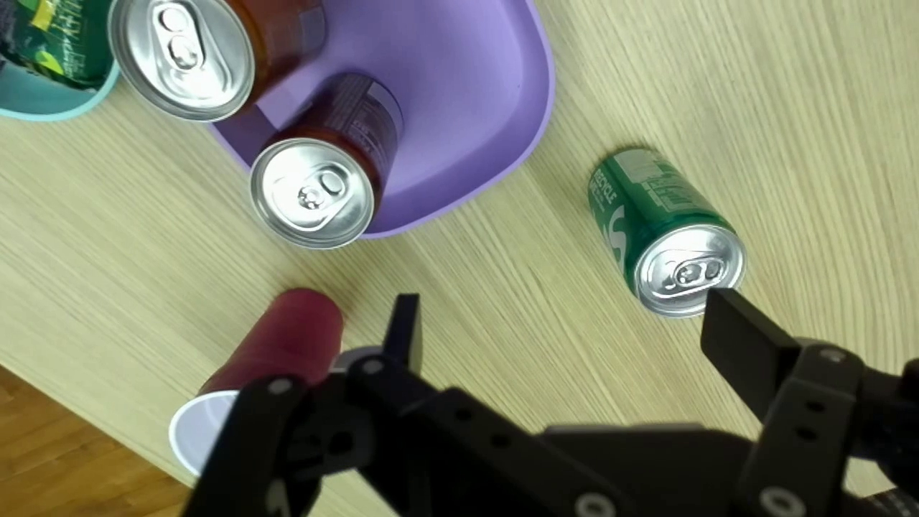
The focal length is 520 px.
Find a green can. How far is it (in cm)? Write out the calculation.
Location: (671, 239)
Edge pixels: (617, 264), (703, 197)
Apparent span = sqrt((703 - 617)**2 + (264 - 197)**2) = 109 px
True span ~ 5.2 cm
Distance = focal length * true span / apparent span = 520 * 5.2 / 109 = 24.8 cm
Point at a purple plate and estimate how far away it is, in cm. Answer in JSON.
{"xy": [457, 52], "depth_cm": 29.8}
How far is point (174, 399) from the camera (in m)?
0.450
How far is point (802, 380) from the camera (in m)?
0.098
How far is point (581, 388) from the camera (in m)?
0.438
